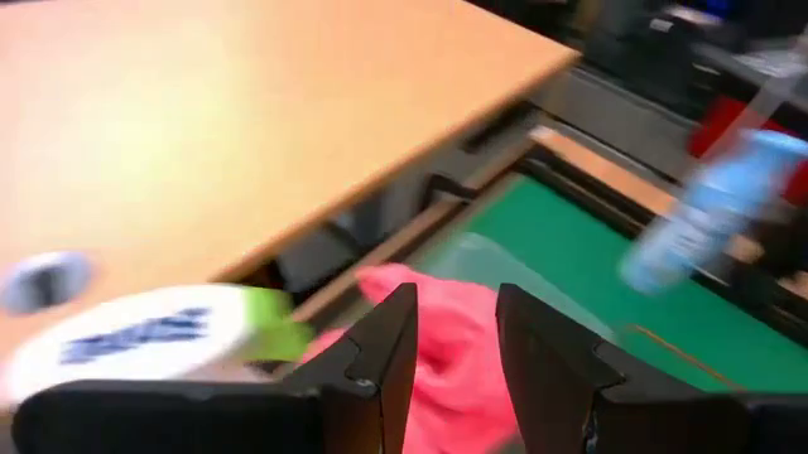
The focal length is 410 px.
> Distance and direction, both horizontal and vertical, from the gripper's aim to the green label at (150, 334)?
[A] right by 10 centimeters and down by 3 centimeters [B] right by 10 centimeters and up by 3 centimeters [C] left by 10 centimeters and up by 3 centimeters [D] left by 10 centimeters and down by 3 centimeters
D
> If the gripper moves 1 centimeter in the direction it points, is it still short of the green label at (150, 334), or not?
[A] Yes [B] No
A
